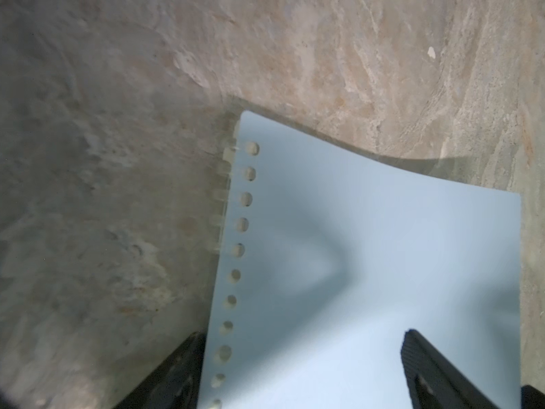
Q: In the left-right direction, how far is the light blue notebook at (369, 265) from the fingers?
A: 3.8 centimeters to the right, roughly.
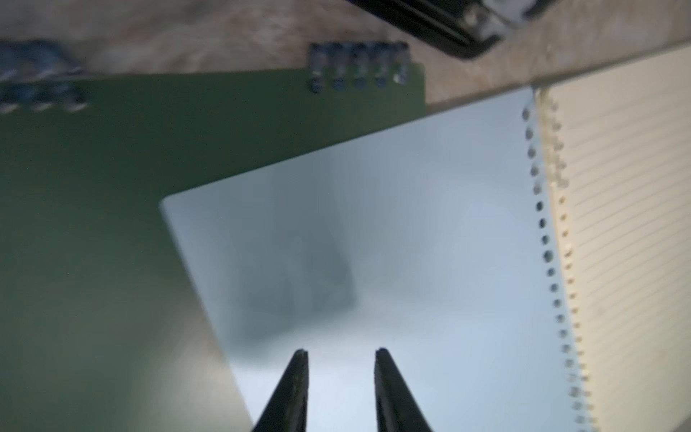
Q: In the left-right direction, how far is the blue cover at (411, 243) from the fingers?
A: 3.4 centimeters to the right, roughly.
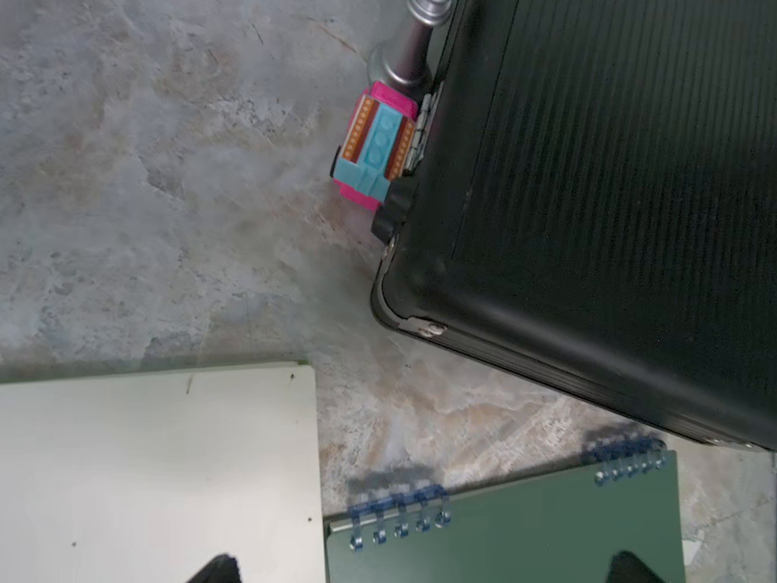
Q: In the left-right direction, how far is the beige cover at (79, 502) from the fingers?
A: 12.0 centimeters to the left, roughly.
